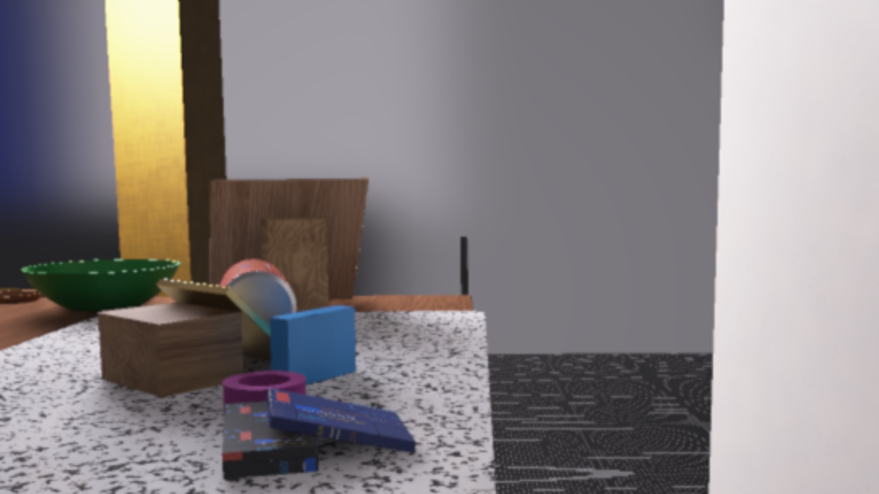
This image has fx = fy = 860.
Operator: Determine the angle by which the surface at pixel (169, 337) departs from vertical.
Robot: 0 deg
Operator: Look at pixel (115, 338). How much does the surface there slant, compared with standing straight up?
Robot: 0 deg
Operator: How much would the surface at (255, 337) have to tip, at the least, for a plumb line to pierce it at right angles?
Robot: 44 deg
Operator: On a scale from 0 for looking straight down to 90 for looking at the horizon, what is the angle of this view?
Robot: 86 deg
